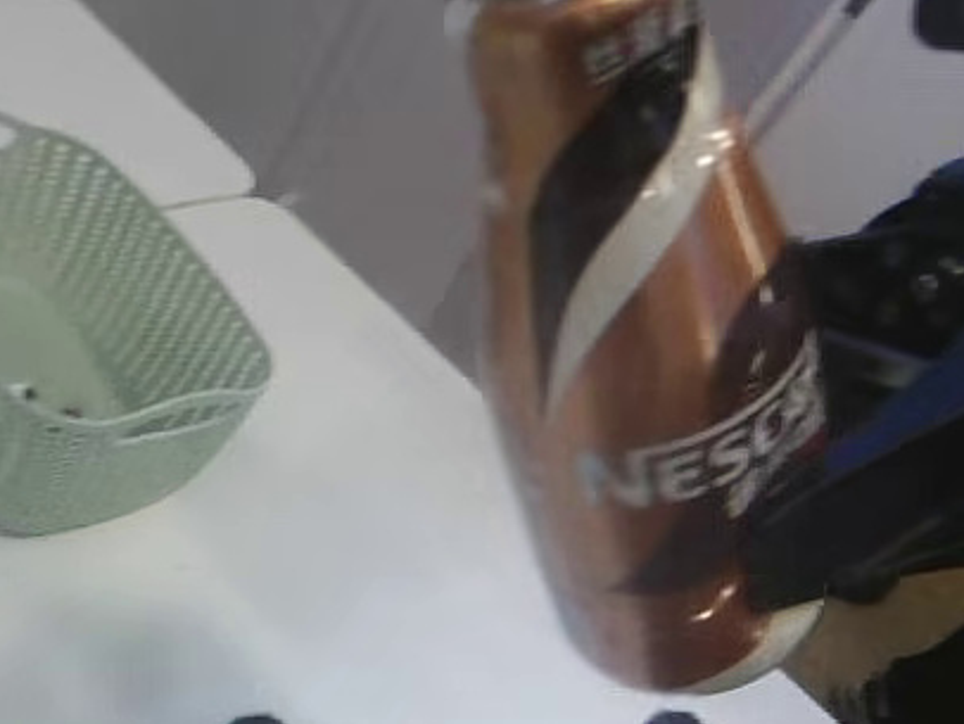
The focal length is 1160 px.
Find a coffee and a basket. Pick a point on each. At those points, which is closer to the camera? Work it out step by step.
Coffee: pixel (635, 388), depth ≈ 16.8 cm
Basket: pixel (43, 319), depth ≈ 67.2 cm
Depths: 16.8 < 67.2
Answer: coffee
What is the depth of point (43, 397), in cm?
63.3
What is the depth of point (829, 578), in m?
0.201
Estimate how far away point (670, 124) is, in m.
0.154
